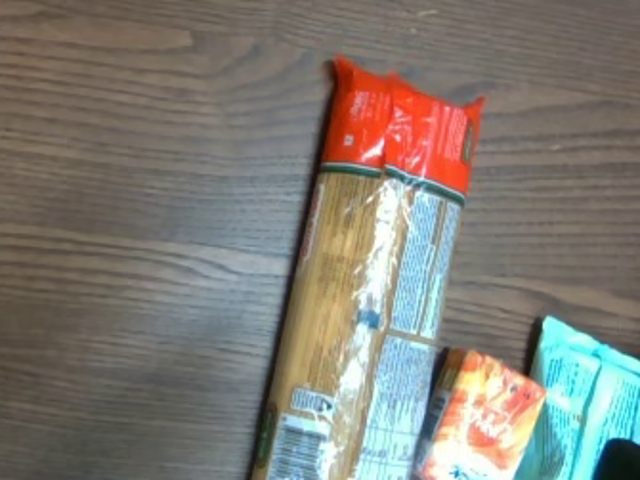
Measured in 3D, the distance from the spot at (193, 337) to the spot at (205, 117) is 125 mm.
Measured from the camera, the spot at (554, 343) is 375 mm away.
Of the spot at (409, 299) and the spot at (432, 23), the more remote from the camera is the spot at (432, 23).
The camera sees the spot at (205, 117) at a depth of 353 mm.
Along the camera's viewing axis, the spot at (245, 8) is 366 mm out.
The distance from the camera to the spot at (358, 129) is 340 mm.
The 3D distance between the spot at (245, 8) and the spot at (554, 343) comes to 266 mm.
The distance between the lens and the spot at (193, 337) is 339 mm.
